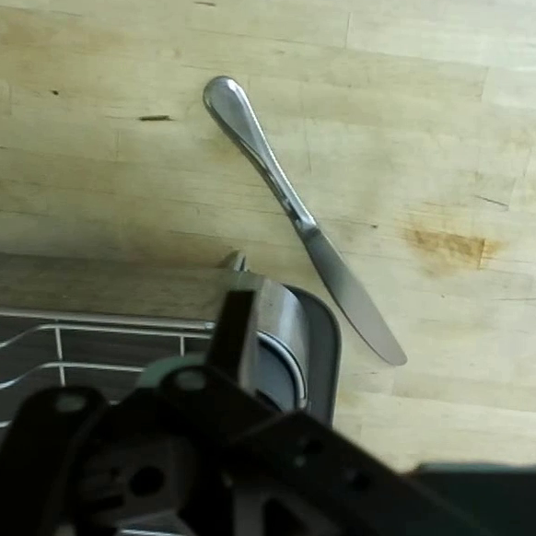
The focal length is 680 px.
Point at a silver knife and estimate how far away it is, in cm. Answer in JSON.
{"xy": [227, 103], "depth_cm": 43.7}
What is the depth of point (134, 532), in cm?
52.4
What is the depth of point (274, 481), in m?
0.087
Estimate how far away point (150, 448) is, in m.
0.112
